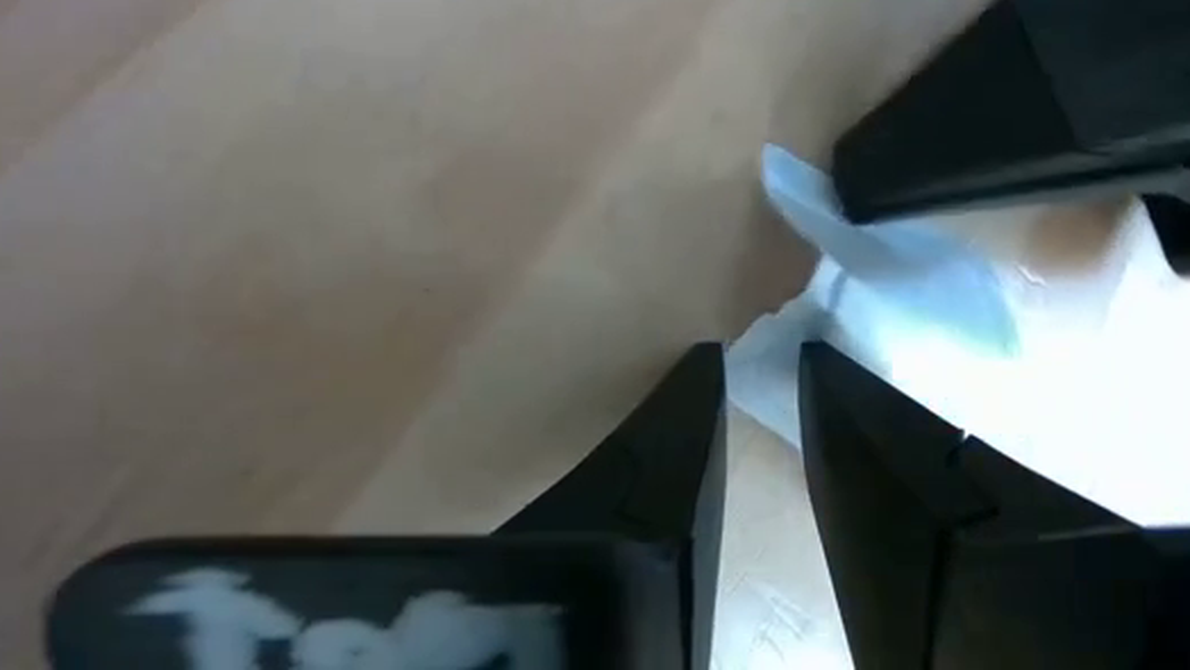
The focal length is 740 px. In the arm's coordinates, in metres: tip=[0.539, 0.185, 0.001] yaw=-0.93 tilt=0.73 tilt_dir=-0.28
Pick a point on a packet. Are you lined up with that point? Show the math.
Packet: at (775, 335)
Spot straight below the gripper: (753, 382)
Gap right in the image ≈ 0.004 m
Gap up in the image ≈ 0.007 m
Image right, in the arm's axes = (cos(yaw), sin(yaw)) = (cos(-0.93), sin(-0.93)) = (0.598, -0.802)
Image up, in the arm's axes = (-sin(yaw), cos(yaw)) = (0.802, 0.598)
Move = gap right · image right + gap up · image up = 0.004 · (0.598, -0.802) + 0.007 · (0.802, 0.598) = (0.008, 0.001) m
Goal = tip + move = (0.539, 0.185) + (0.008, 0.001) = (0.547, 0.186) m
Distance to move = √(0.008² + 0.001²) = 0.008 m
Lined up (within 0.02 m)? 0.008 < 0.02, so yes
